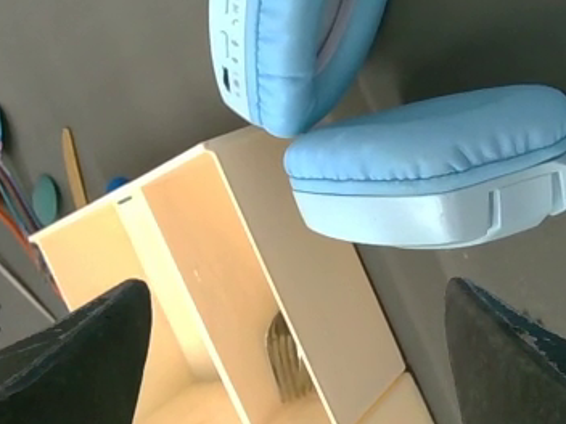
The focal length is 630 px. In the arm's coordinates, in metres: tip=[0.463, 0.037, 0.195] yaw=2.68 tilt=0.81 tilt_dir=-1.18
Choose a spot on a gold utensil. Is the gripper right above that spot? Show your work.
Gold utensil: at (291, 376)
Going straight down, the gripper lands at: (455, 191)
Offset right in the image ≈ -0.122 m
Offset up in the image ≈ -0.170 m
Image right, in the arm's axes = (cos(yaw), sin(yaw)) = (cos(2.68), sin(2.68)) = (-0.895, 0.445)
Image up, in the arm's axes = (-sin(yaw), cos(yaw)) = (-0.445, -0.895)
Move = offset right · image right + offset up · image up = -0.122 · (-0.895, 0.445) + (-0.170) · (-0.445, -0.895) = (0.185, 0.098) m
Target = tip + move = (0.463, 0.037) + (0.185, 0.098) = (0.648, 0.135) m
Distance to move = √(0.185² + 0.098²) = 0.209 m
Lined up (within 0.02 m)? 0.209 ≥ 0.02, so no
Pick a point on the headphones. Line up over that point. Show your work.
Headphones: at (467, 167)
Going straight down, the gripper lands at: (455, 191)
Offset right in the image ≈ 0.002 m
Offset up in the image ≈ 0.008 m
Image right, in the arm's axes = (cos(yaw), sin(yaw)) = (cos(2.68), sin(2.68)) = (-0.895, 0.445)
Image up, in the arm's axes = (-sin(yaw), cos(yaw)) = (-0.445, -0.895)
Move = offset right · image right + offset up · image up = 0.002 · (-0.895, 0.445) + 0.008 · (-0.445, -0.895) = (-0.005, -0.006) m
Target = tip + move = (0.463, 0.037) + (-0.005, -0.006) = (0.458, 0.031) m
Distance to move = √((-0.005)² + (-0.006)²) = 0.008 m
Already lined up (within 0.02 m)? 0.008 < 0.02, so yes
